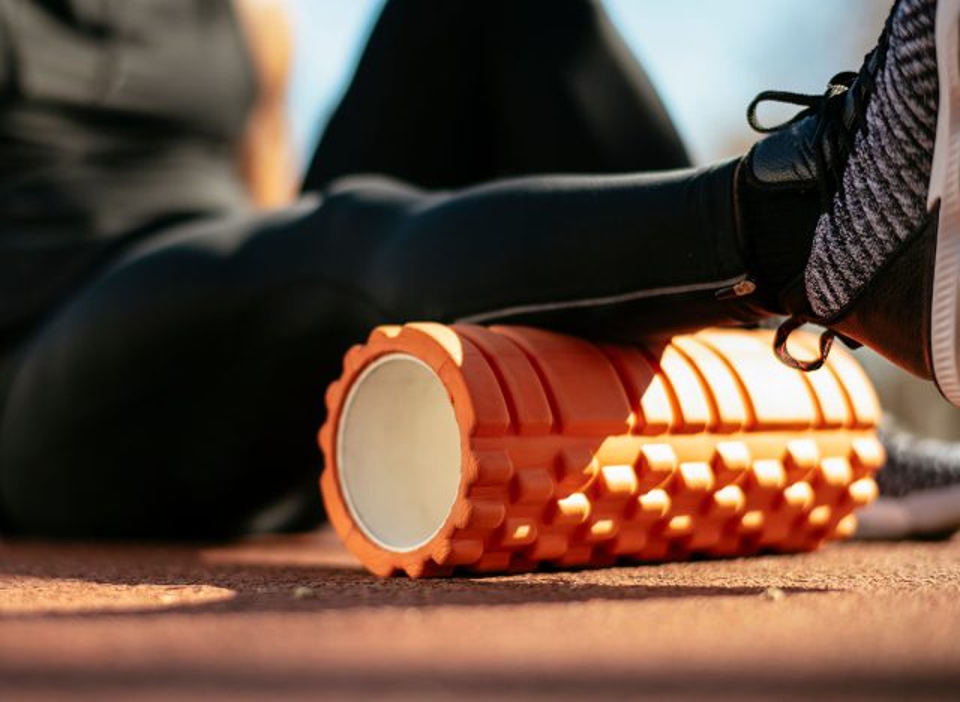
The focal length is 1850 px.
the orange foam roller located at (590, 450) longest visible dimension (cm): 32
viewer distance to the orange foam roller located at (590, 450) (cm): 102
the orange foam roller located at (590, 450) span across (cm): 13
